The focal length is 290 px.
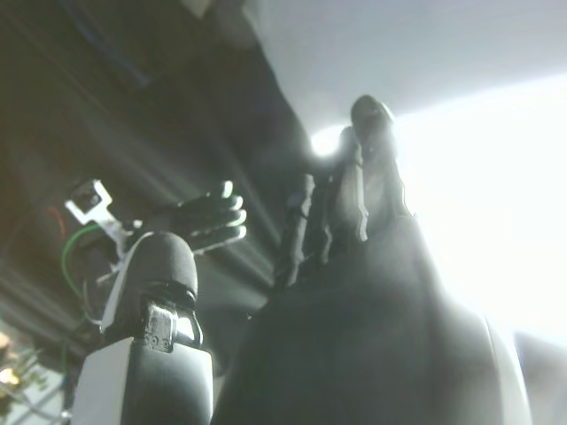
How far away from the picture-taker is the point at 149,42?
425 mm

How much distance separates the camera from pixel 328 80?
0.392m

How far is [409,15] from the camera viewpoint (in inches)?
10.85

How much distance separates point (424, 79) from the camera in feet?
1.051

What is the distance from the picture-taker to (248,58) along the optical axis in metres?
0.472

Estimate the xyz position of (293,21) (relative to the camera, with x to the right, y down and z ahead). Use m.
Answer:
(-0.012, -0.262, 0.371)

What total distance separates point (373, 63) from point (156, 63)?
335 mm

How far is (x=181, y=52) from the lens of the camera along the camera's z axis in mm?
445

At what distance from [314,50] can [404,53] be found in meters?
0.124

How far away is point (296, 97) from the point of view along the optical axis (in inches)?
18.18

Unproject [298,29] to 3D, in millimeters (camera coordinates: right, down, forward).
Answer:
(-7, -253, 374)

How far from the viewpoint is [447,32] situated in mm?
277

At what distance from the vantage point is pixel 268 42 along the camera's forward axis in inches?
16.83

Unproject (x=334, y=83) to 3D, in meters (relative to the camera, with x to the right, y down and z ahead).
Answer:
(0.041, -0.191, 0.389)

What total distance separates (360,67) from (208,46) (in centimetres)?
25.3
